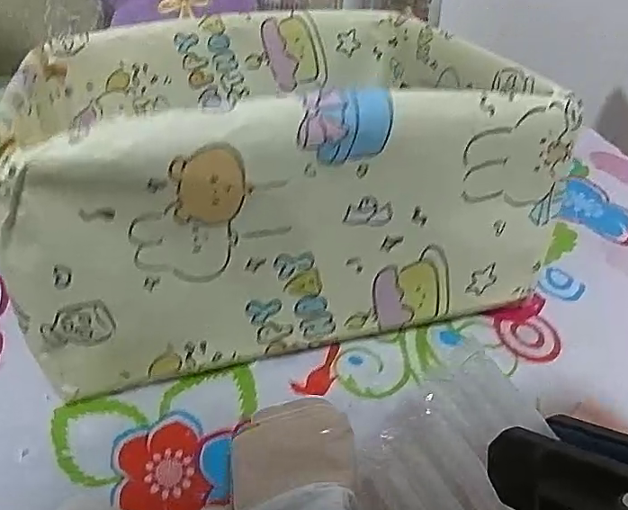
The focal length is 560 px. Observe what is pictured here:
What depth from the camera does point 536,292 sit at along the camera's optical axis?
246 millimetres

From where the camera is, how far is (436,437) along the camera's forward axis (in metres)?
0.147

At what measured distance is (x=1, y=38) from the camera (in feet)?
1.669

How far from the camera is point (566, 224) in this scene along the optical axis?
30.1 centimetres

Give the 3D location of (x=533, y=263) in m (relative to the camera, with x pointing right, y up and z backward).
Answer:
(0.089, 0.000, -0.214)

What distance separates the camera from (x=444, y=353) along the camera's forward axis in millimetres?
210

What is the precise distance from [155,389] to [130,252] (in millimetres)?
63

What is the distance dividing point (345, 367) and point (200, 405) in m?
0.055

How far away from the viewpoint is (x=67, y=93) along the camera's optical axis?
0.250 m

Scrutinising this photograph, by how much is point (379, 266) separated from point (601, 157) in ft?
1.027

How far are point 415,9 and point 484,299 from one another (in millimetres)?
377

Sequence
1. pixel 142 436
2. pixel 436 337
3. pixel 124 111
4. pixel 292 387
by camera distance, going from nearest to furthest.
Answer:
1. pixel 142 436
2. pixel 292 387
3. pixel 436 337
4. pixel 124 111

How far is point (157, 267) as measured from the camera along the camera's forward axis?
6.14 inches

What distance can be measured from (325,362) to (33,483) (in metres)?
0.113

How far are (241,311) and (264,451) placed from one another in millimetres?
57

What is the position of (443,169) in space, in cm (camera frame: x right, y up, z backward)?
(4.0, 2.8, -16.9)

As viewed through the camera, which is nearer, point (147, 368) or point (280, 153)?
point (280, 153)

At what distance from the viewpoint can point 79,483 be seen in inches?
6.09

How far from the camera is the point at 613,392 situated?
197mm

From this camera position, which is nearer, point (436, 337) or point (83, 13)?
point (436, 337)

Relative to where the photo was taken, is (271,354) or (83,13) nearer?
(271,354)

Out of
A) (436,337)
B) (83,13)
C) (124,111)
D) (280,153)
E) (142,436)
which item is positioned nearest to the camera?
(280,153)

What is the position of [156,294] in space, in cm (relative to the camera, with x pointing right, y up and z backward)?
(-4.7, -1.1, -16.2)
